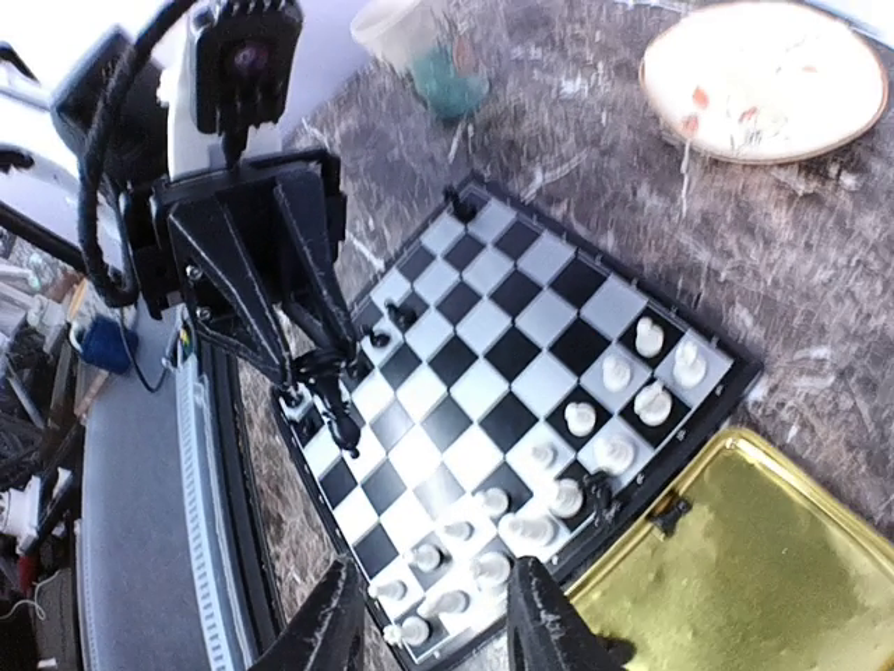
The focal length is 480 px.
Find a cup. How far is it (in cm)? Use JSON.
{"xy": [408, 34], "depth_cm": 37.4}
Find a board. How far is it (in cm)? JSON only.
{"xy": [523, 308], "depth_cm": 31.4}
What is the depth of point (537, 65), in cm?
43.9
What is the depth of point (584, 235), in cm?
32.9
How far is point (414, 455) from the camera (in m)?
0.314
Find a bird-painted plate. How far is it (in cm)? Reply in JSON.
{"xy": [759, 83], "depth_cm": 27.5}
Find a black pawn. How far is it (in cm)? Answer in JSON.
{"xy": [464, 210], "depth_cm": 37.6}
